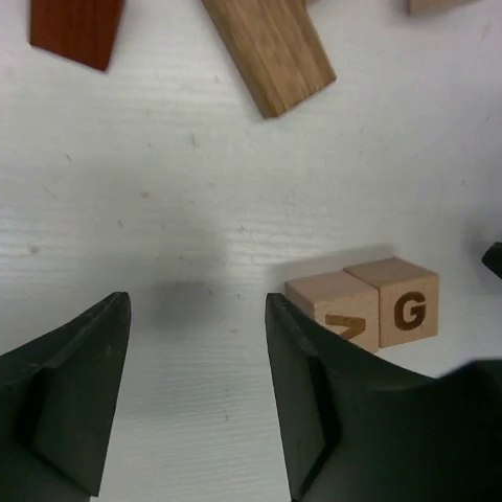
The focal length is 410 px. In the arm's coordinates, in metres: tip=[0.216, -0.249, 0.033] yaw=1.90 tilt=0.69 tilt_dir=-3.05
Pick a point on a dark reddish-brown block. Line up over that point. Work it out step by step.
Dark reddish-brown block: at (77, 30)
Going straight down, the gripper lands at: (181, 295)
Offset right in the picture ≈ -0.037 m
Offset up in the picture ≈ 0.102 m
Picture right, in the arm's axes = (cos(yaw), sin(yaw)) = (cos(1.90), sin(1.90)) = (-0.323, 0.946)
Picture up, in the arm's axes = (-sin(yaw), cos(yaw)) = (-0.946, -0.323)
Move = offset right × picture right + offset up × picture up = -0.037 × (-0.323, 0.946) + 0.102 × (-0.946, -0.323) = (-0.085, -0.068) m
Goal = tip + move = (0.216, -0.249) + (-0.085, -0.068) = (0.131, -0.317) m
Length of the move = √((-0.085)² + (-0.068)²) = 0.109 m
Lined up already (within 0.02 m)? 0.109 ≥ 0.02, so no
